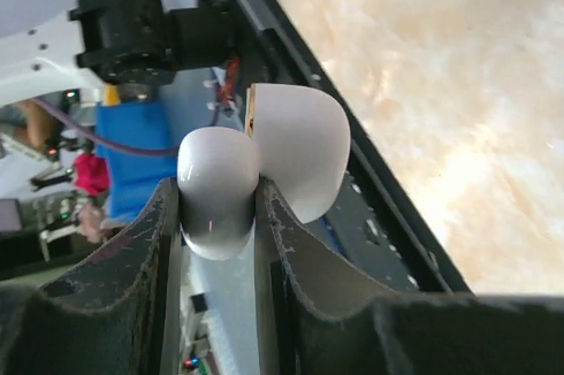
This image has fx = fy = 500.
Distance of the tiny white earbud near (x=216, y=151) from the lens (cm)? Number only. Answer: 12.7
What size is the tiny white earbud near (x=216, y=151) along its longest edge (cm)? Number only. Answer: 3.6
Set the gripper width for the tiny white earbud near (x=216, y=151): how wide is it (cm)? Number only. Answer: 1.9
